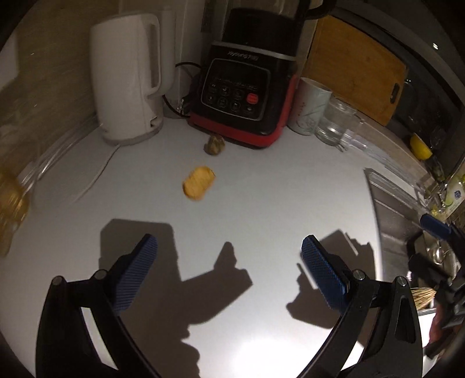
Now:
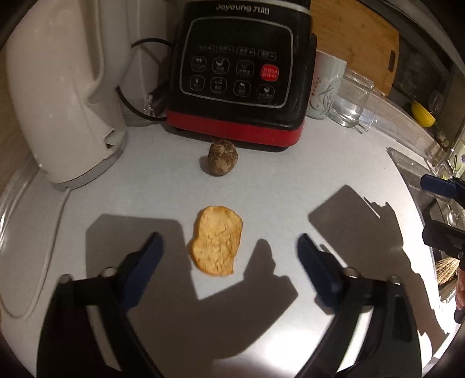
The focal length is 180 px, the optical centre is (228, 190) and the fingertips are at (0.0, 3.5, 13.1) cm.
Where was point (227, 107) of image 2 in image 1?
[225, 116]
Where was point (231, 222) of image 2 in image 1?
[209, 176]
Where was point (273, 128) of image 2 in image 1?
[251, 133]
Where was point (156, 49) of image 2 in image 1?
[191, 69]
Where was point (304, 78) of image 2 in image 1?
[275, 103]
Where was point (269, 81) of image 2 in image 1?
[251, 104]
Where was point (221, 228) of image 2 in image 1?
[203, 177]
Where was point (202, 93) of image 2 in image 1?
[212, 105]
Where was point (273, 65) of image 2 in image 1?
[255, 94]
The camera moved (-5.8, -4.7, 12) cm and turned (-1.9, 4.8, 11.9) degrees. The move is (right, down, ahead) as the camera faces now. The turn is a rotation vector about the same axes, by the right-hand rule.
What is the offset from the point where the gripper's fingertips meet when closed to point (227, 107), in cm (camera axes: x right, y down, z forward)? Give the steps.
Match in image 1: (225, 116)
Lens distortion: small
Without the rotation = (225, 116) rotated by (1.9, -4.8, -11.9) degrees = (194, 112)
Shift in x = 194 - 227 = -33 px
Pixels from centre = 194 - 228 = -34 px
Depth = (focal length * move right - pixels from centre * move ahead) / shift = (180 * (-5.8) - (-34) * 12) / (-33) = (-1044 - (-408)) / (-33) = -636 / (-33) = 19.3 cm
Right of the camera ~ -0.2 cm
Down from the camera ~ -9.5 cm
Offset = (right, down, depth) - fingertips = (-0.2, -9.5, 19.3) - (0.0, 3.5, 13.1) = (-0.2, -13.0, 6.2) cm
Between the fingers? no
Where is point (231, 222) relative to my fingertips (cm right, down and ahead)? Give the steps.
Match in image 1: (209, 176)
Lens distortion: small
Without the rotation = (209, 176) rotated by (1.9, -4.8, -11.9) degrees = (190, 176)
Shift in y = 176 - 222 = -46 px
Pixels from centre = 176 - 190 = -14 px
Depth = (focal length * move down - pixels from centre * move ahead) / shift = (180 * (-4.7) - (-14) * 12) / (-46) = (-846 - (-168)) / (-46) = -678 / (-46) = 14.7 cm
Right of the camera = (x - centre x) * depth / focal length = (231 - 228) * 14.7 / 180 = 0.2 cm
Down from the camera = (y - centre y) * depth / focal length = (222 - 190) * 14.7 / 180 = 2.6 cm
Offset = (right, down, depth) - fingertips = (0.2, 2.6, 14.7) - (0.0, 3.5, 13.1) = (0.2, -0.9, 1.6) cm
Between the fingers? no
